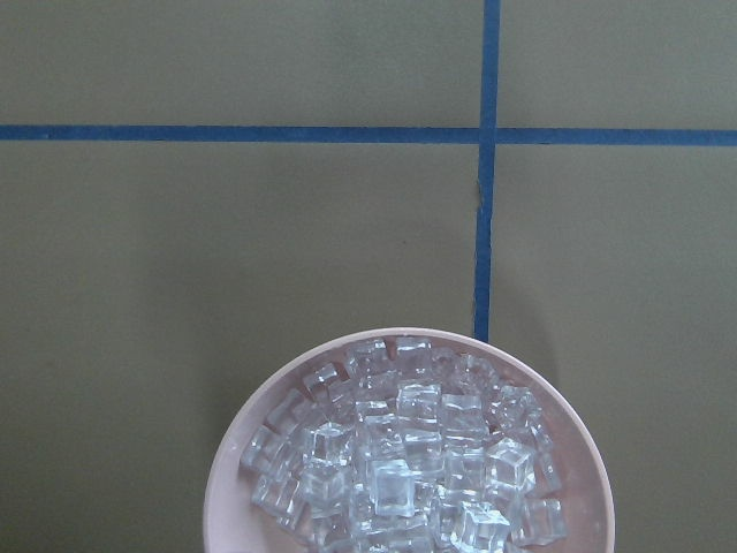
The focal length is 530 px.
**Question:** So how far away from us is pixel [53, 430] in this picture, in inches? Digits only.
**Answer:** 14.5

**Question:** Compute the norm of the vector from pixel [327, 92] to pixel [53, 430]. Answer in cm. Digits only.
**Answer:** 29.7

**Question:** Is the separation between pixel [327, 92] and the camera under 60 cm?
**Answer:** Yes

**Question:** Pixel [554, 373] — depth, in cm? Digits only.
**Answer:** 35.0

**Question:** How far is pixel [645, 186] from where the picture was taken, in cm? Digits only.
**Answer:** 34.0

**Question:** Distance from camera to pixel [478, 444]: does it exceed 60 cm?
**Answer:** No

